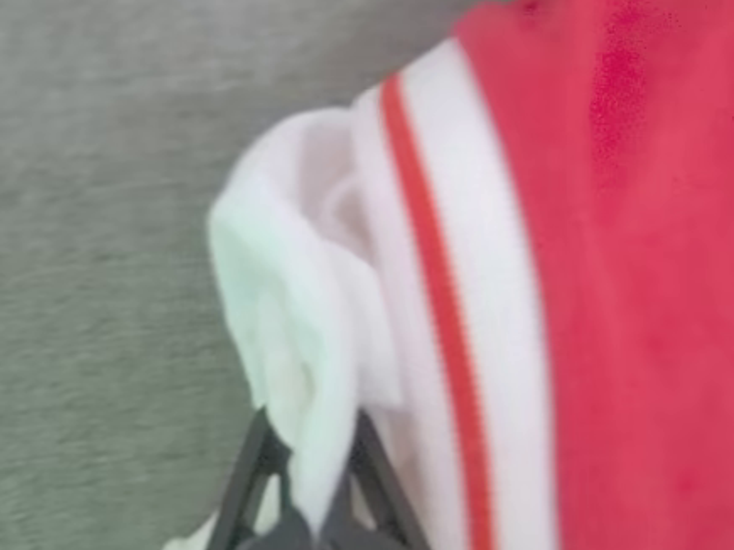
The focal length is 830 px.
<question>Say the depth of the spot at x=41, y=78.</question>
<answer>roughly 5.6 inches</answer>
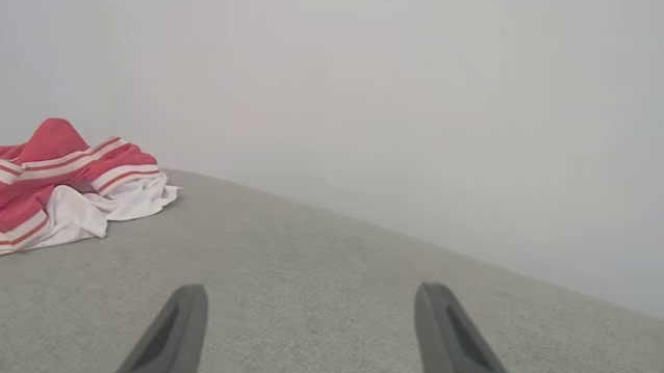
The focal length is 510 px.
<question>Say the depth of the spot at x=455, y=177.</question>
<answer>roughly 21.7 inches</answer>
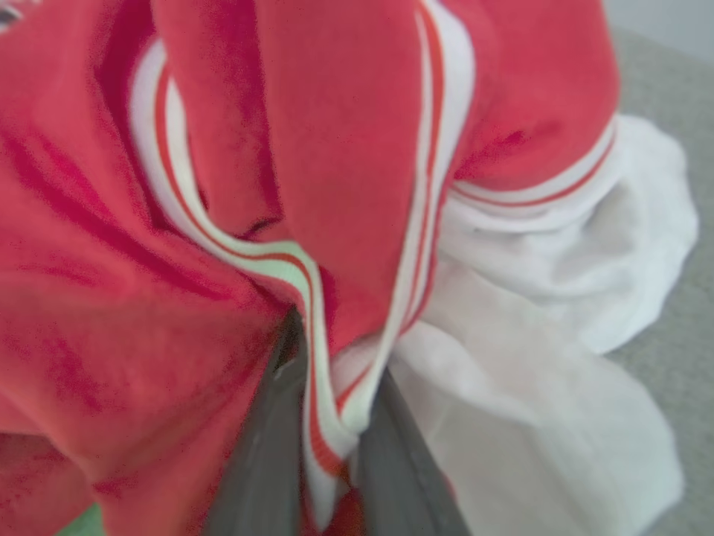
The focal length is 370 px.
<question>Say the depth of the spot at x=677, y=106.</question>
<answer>roughly 6.6 inches</answer>
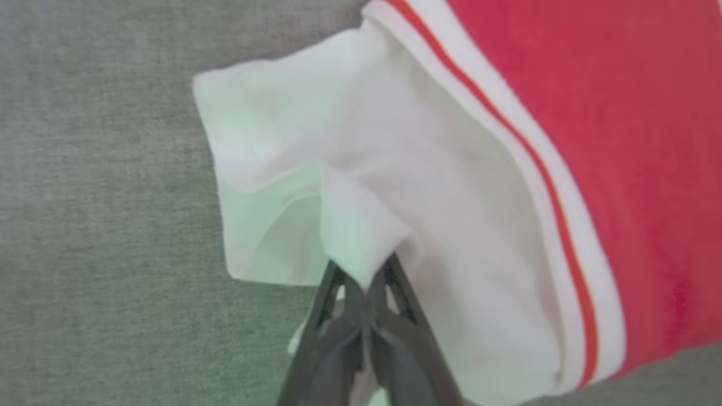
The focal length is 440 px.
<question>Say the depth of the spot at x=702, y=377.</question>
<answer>roughly 5.3 inches</answer>
